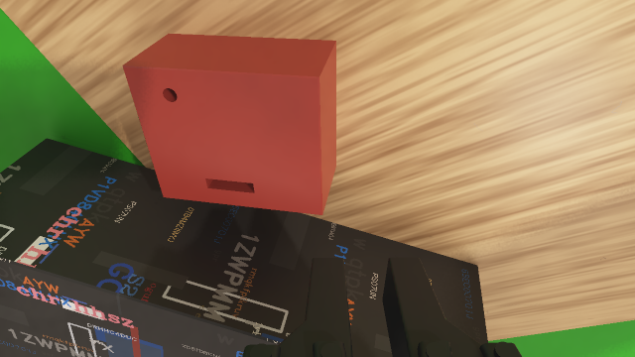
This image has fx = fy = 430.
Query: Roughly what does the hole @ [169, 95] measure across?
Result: Approximately 0.5 centimetres
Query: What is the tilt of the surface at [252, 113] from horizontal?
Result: Approximately 0 deg
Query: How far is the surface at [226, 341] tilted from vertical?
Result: Approximately 90 deg
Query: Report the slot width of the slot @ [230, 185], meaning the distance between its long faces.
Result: Approximately 0.5 centimetres
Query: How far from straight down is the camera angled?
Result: Approximately 38 deg
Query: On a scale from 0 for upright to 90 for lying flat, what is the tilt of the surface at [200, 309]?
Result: Approximately 0 deg
